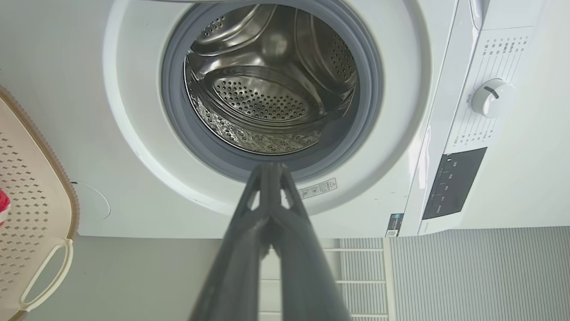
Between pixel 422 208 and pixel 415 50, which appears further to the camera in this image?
pixel 422 208

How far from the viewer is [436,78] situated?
0.414 meters

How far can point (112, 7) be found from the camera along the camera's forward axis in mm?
362

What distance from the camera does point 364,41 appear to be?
401 mm

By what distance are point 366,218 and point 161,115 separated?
42.3 centimetres

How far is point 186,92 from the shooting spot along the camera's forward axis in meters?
0.459

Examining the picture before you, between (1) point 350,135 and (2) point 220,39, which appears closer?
(1) point 350,135

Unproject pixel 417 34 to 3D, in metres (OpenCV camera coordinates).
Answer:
(0.181, -0.171, 0.390)

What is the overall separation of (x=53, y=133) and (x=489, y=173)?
794mm

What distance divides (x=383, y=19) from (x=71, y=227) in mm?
577

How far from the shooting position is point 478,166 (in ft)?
1.705

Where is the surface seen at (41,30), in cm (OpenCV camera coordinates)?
(-34.4, -18.3, 37.8)

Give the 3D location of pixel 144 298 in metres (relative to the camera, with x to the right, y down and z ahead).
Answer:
(-0.471, 0.463, 0.941)

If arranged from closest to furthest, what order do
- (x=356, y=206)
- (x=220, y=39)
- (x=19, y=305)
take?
(x=19, y=305) < (x=356, y=206) < (x=220, y=39)

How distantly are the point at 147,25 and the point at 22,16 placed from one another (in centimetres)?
17.5

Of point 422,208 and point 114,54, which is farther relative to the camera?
point 422,208

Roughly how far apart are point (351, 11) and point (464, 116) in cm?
24.3

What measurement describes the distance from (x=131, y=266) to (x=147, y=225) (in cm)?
38.6

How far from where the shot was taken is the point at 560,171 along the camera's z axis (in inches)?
21.70

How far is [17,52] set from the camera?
0.396 m

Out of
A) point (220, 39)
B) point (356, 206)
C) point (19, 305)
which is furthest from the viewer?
point (220, 39)

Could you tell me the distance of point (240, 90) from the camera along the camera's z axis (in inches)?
32.59

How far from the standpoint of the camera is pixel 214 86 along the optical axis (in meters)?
0.825
